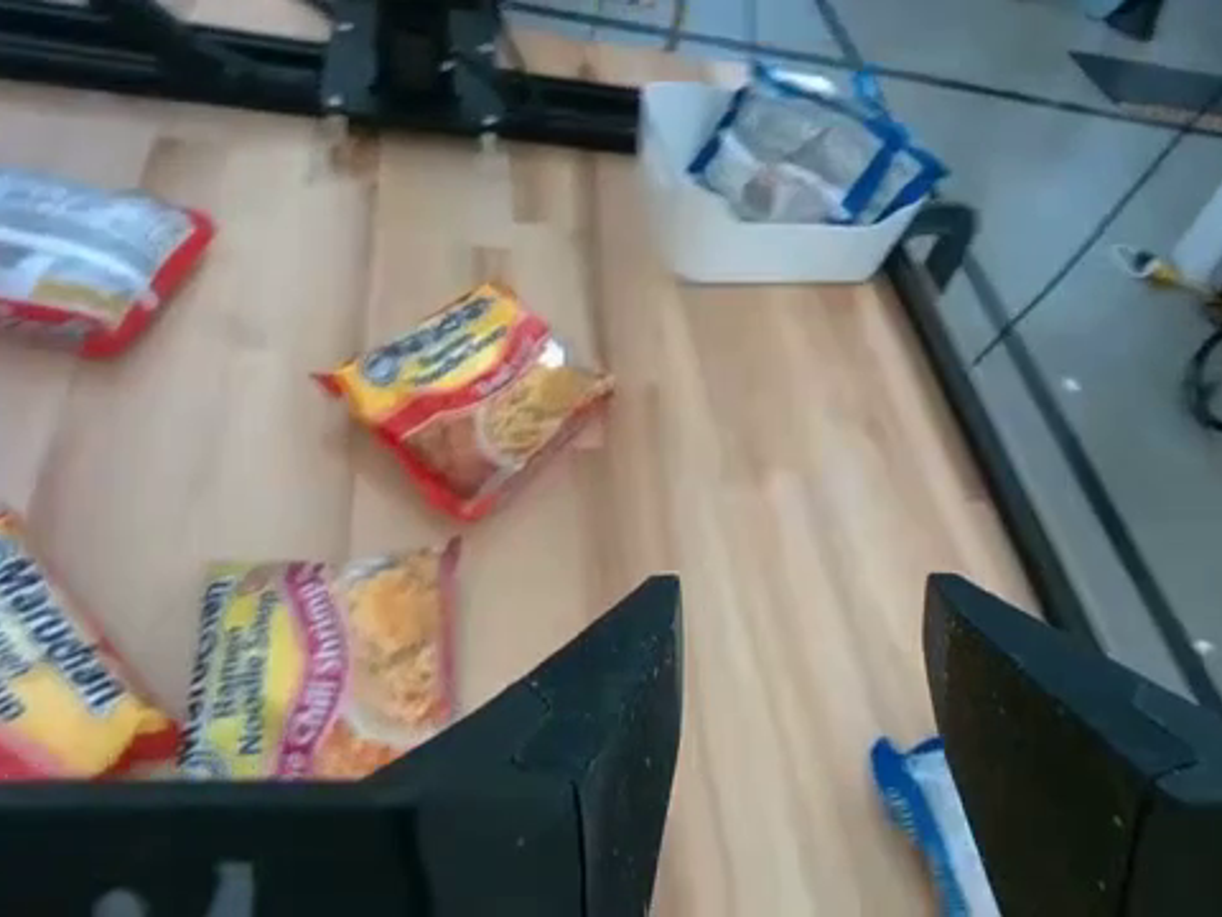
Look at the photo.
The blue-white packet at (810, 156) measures 0.10m across.
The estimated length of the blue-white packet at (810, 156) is 0.17m.
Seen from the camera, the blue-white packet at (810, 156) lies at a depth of 0.61m.
